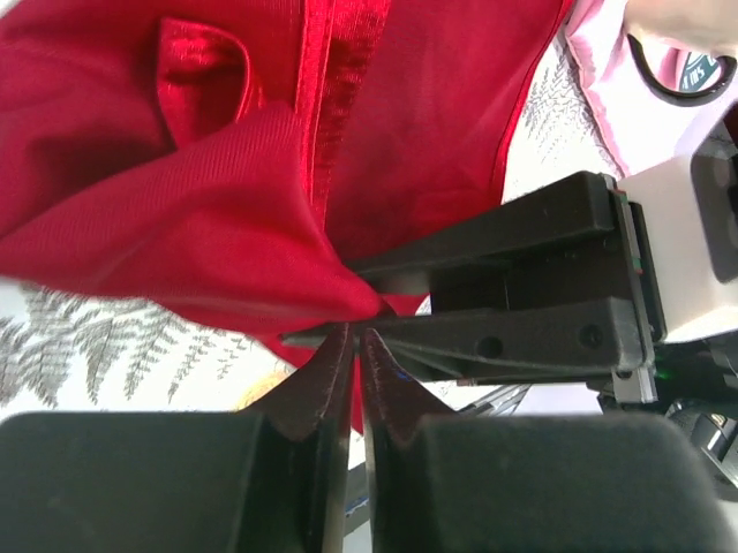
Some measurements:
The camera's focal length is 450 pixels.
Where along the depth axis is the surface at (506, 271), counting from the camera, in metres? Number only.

0.174

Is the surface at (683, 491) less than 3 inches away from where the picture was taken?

yes

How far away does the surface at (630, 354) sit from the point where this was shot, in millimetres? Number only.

136

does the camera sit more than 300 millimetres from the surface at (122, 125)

no

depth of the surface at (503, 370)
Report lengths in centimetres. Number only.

17.7

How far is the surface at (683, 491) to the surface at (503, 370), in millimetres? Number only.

154

